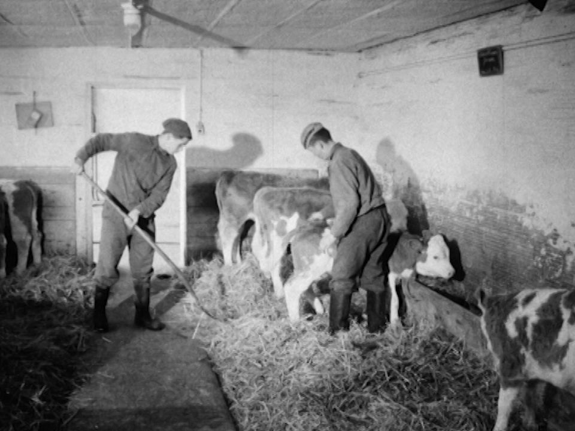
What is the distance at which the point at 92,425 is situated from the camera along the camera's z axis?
4082 mm

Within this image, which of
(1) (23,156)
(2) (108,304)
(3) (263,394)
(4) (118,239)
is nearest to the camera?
(3) (263,394)

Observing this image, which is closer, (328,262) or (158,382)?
(158,382)

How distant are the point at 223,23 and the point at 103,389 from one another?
4058 millimetres

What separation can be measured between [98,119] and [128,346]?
4.23 metres

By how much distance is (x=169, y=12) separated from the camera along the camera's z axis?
571 centimetres

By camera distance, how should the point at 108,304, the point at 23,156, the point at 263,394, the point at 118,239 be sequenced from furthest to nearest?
1. the point at 23,156
2. the point at 108,304
3. the point at 118,239
4. the point at 263,394

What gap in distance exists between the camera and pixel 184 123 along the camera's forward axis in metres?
5.73

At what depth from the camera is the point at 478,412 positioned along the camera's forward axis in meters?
4.23

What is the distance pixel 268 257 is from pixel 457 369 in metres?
3.26

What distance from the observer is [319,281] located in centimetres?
720

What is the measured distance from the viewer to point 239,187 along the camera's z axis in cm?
833

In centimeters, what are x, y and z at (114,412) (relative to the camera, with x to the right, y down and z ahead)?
(-129, 148, 429)

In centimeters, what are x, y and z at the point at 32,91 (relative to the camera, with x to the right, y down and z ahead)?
(-368, -178, 826)

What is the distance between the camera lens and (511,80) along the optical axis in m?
5.54

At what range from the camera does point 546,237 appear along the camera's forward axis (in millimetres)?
5105

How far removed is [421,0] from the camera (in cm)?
503

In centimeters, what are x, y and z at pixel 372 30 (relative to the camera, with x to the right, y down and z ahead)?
(101, -219, 678)

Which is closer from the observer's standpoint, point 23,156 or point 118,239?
point 118,239

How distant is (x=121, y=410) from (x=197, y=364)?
0.96 m

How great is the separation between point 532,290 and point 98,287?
406 centimetres

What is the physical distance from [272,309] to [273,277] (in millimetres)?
809

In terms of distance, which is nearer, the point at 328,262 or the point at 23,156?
the point at 328,262
